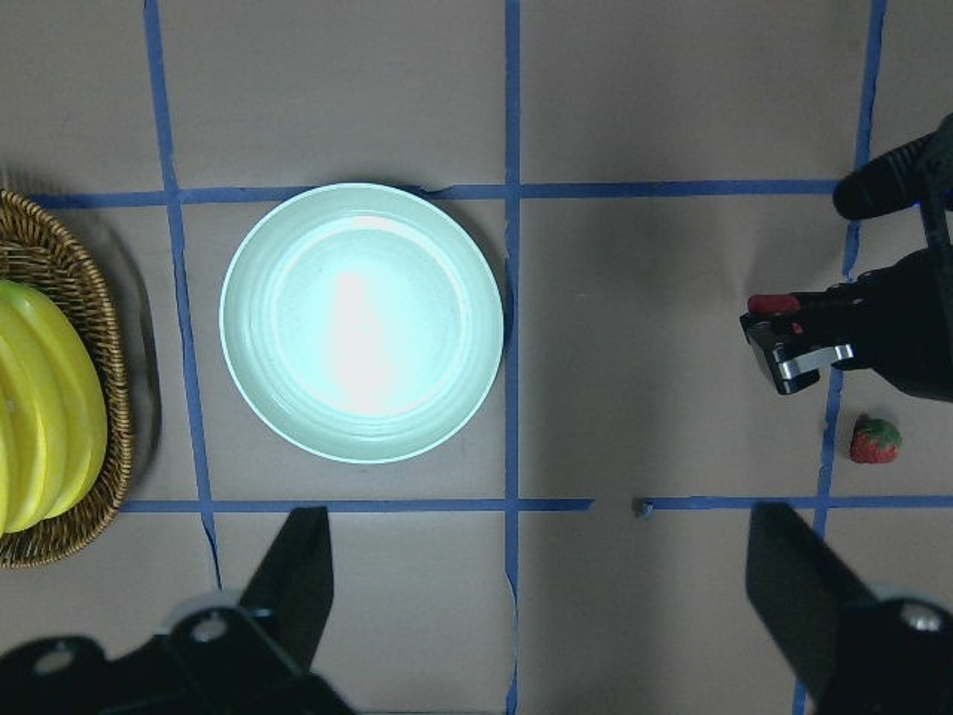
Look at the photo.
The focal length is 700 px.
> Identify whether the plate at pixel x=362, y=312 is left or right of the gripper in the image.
left
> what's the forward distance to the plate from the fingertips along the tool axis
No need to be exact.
34 centimeters
